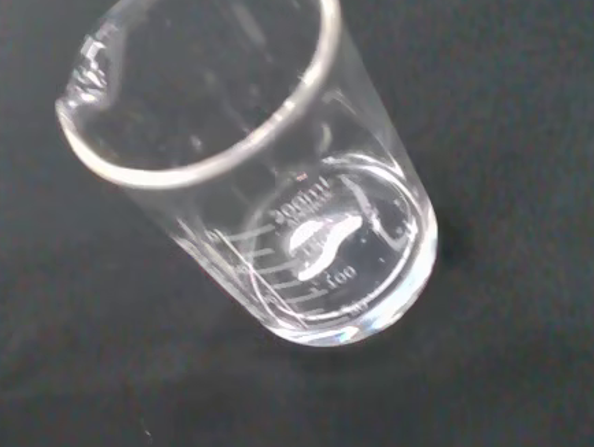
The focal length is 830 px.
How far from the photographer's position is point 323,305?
0.729 ft

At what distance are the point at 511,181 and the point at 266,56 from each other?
0.086 metres

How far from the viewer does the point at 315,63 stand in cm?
16.5

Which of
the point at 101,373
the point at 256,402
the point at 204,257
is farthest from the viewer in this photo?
the point at 101,373

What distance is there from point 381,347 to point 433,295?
0.021 metres

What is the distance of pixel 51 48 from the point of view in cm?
38.3

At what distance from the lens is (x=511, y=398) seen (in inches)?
8.68

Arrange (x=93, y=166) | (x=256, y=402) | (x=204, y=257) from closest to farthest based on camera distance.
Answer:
(x=93, y=166), (x=204, y=257), (x=256, y=402)

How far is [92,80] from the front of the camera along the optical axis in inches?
8.11

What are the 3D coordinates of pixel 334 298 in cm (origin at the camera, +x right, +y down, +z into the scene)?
(1.0, 2.0, 22.1)

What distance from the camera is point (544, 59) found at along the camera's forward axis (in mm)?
274

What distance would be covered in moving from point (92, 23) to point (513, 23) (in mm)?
193

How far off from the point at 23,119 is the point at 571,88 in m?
0.227

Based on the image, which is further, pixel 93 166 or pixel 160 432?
pixel 160 432

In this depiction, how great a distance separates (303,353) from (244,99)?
0.078 meters

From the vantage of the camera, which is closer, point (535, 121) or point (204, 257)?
point (204, 257)

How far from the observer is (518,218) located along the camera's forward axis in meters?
0.247

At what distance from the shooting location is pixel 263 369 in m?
0.252

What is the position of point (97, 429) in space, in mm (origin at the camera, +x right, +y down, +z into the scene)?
(-63, 65, 264)

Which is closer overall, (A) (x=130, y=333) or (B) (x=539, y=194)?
(B) (x=539, y=194)

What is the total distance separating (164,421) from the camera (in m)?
0.256

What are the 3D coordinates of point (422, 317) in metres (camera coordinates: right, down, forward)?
(0.036, 0.027, 0.242)

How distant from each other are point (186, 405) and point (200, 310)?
32 mm
